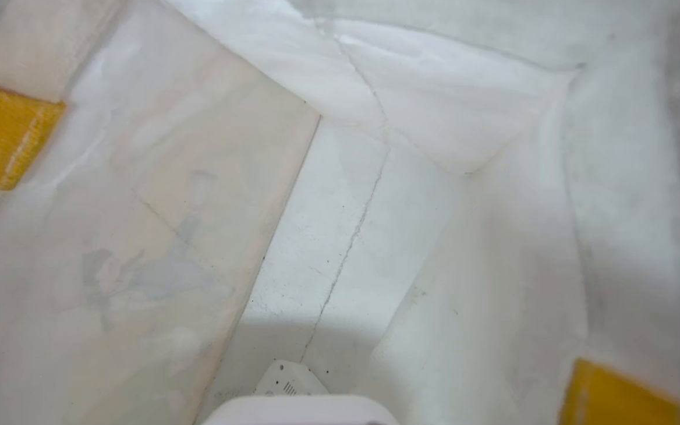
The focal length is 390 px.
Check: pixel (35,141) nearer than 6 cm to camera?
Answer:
no
